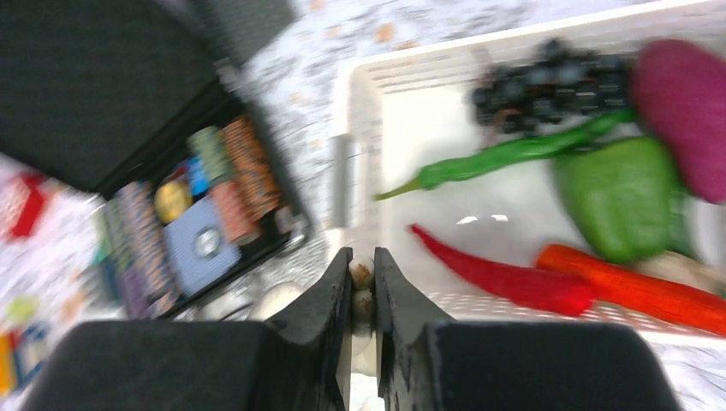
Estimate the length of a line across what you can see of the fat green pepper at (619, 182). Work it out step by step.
True span ≈ 8.2 cm
Opposite edges: (614, 141), (631, 260)
Span in the image = √((631 - 614)² + (260 - 141)²) = 120 px
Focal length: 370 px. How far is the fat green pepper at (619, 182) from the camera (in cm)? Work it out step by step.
Depth = focal length × true span / span in the image = 370 × 8.2 / 120 = 25.3 cm
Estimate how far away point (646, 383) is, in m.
0.030
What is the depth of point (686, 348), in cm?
27.4
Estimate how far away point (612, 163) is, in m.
0.244
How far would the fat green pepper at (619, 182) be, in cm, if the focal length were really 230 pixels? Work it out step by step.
Depth = focal length × true span / span in the image = 230 × 8.2 / 120 = 15.7 cm
